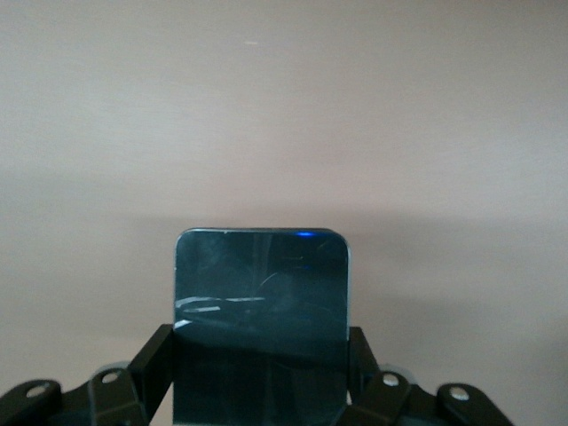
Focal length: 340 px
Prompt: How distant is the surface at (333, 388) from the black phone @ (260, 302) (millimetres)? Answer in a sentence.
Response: Measured point to point, the black phone @ (260, 302) and the surface at (333, 388) are 48 mm apart.

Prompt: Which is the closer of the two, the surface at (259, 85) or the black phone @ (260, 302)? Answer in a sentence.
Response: Depth-wise, of the surface at (259, 85) and the black phone @ (260, 302), the nearer is the black phone @ (260, 302).

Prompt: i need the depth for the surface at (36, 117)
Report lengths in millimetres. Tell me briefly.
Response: The surface at (36, 117) is at a depth of 230 mm.

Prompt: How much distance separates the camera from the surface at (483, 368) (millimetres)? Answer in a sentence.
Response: The range from the camera to the surface at (483, 368) is 246 mm.

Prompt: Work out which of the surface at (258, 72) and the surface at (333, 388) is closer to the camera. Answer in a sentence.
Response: Between the surface at (258, 72) and the surface at (333, 388), the one closer to the camera is the surface at (333, 388).

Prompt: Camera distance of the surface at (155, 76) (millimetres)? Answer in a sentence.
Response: Along the camera's viewing axis, the surface at (155, 76) is 227 mm out.

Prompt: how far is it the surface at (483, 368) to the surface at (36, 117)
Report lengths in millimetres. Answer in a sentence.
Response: A string stretched from the surface at (483, 368) to the surface at (36, 117) would measure 358 mm.

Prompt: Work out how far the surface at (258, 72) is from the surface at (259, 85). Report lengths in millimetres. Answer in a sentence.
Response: As the crow flies, the surface at (258, 72) to the surface at (259, 85) is 9 mm.

